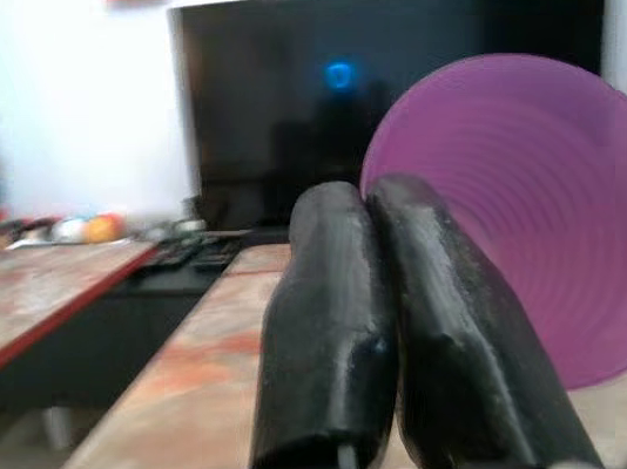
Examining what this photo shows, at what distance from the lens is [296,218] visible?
0.286ft

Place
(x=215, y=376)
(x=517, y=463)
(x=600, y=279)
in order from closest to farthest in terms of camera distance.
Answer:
(x=517, y=463), (x=600, y=279), (x=215, y=376)

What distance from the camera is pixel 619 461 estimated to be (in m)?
0.323

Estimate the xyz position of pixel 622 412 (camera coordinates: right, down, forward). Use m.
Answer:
(0.241, 0.138, 0.373)

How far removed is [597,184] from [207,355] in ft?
1.454

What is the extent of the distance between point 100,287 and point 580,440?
767 millimetres

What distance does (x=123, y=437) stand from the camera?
1.240ft

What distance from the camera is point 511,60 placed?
10.7 centimetres

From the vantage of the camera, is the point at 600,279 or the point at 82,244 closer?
the point at 600,279

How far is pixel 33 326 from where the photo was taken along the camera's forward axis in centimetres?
57.0

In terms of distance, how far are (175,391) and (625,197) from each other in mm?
413

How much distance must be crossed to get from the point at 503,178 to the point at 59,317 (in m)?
0.624

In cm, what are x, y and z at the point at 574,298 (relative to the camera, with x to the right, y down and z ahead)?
(6.7, 1.6, 12.2)

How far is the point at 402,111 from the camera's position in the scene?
117mm

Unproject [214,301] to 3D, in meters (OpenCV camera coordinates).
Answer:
(-0.134, 0.090, 0.642)

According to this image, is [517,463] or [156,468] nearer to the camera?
[517,463]

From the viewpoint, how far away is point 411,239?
2.76 inches

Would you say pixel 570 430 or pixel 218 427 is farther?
pixel 218 427

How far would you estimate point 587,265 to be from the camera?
12.1cm

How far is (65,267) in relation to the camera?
82.1 cm

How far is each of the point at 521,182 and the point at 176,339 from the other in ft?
1.564

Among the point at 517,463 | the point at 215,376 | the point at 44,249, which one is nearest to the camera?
the point at 517,463
